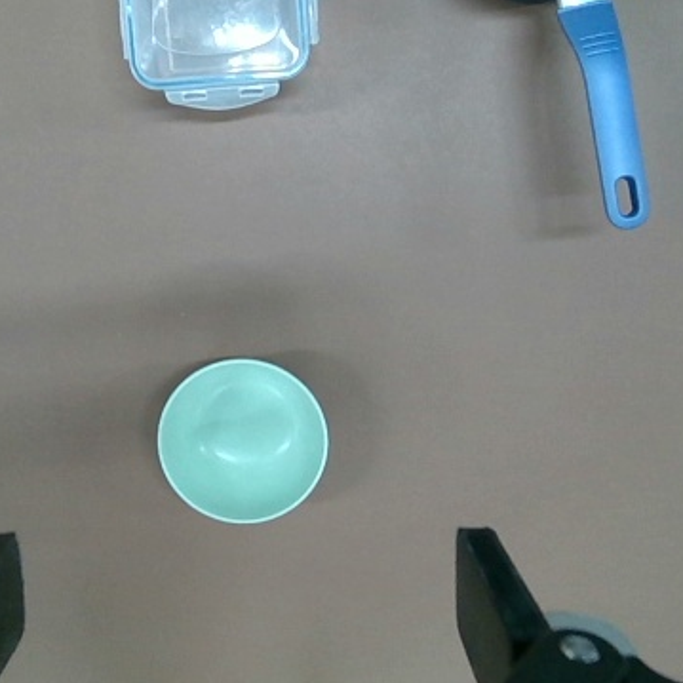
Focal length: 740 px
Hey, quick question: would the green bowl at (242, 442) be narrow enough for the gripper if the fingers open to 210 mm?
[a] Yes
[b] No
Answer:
[a] Yes
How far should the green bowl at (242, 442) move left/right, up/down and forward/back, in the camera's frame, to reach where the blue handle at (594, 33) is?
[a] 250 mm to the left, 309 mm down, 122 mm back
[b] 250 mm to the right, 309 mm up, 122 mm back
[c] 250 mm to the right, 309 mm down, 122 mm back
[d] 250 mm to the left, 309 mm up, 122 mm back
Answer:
[b] 250 mm to the right, 309 mm up, 122 mm back
